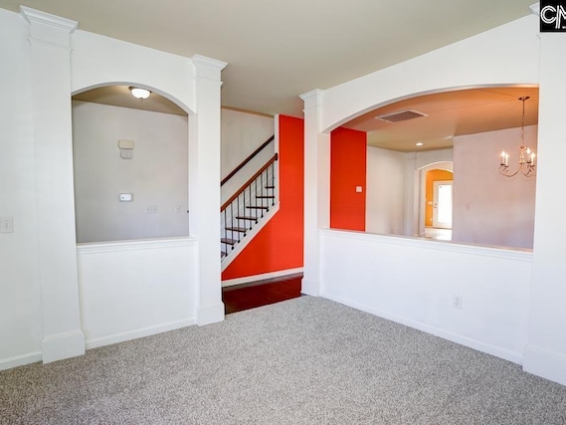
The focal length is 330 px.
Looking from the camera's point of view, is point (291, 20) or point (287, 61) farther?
point (287, 61)

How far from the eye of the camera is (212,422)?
1.90 metres

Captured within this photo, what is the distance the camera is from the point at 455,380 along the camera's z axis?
232 centimetres

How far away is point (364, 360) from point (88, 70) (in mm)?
3354

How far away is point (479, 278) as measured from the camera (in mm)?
2825

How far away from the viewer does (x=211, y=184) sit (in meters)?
3.43

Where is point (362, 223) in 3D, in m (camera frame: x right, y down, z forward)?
(1.51, 0.21, 6.17)

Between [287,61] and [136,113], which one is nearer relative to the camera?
[287,61]

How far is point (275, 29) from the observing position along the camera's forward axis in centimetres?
270

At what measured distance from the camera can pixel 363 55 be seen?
319cm

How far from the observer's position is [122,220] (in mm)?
4883

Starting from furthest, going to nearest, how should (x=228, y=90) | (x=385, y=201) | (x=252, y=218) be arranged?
(x=385, y=201) → (x=252, y=218) → (x=228, y=90)

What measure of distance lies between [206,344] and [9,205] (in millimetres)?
1927

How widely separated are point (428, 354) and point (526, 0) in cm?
274

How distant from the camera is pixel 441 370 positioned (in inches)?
97.0

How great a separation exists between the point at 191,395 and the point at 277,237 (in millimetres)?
3362

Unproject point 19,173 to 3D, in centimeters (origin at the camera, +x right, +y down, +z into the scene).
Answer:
(-205, -30, 253)

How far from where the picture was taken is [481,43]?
274cm

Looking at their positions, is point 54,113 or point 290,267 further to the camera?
point 290,267

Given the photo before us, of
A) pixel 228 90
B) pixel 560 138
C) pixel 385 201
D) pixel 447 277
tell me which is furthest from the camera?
pixel 385 201

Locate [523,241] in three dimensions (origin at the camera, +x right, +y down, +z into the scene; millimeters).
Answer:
(4333, 518, 5867)

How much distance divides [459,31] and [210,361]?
11.1 ft

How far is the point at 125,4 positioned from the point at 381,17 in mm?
1914
